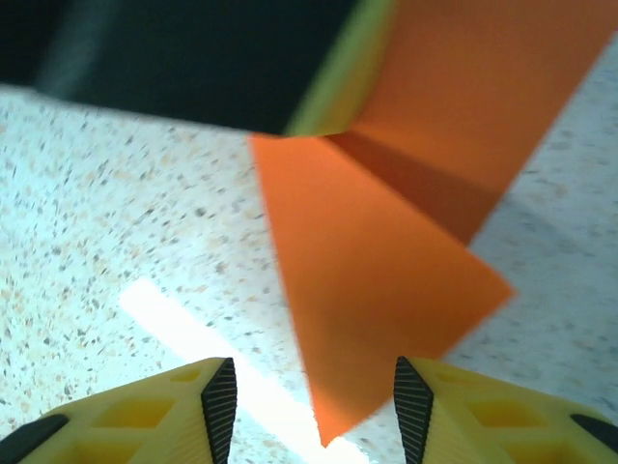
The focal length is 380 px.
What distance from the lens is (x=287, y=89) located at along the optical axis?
0.202 ft

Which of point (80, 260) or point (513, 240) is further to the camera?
point (80, 260)

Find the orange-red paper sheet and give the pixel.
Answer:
[367, 271]

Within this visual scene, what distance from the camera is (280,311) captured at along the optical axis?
145 mm

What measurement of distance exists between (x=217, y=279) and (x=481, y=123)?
0.114 metres

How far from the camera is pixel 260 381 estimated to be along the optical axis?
5.72 inches

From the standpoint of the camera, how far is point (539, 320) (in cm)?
12.8

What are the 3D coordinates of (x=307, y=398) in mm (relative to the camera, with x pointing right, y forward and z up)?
(-1, 142, -61)

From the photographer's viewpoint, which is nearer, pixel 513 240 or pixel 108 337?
pixel 513 240

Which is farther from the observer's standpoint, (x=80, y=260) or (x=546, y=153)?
(x=80, y=260)

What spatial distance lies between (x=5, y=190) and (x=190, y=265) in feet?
0.328

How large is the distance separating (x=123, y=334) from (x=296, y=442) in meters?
0.084

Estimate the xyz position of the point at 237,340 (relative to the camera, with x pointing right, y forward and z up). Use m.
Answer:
(-0.029, 0.148, -0.041)

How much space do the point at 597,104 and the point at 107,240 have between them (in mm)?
193

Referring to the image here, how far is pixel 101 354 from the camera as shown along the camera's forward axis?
6.27 inches

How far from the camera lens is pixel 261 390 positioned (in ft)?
0.476

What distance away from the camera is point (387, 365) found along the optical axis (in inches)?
5.16

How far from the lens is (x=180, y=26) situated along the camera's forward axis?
4.9 cm
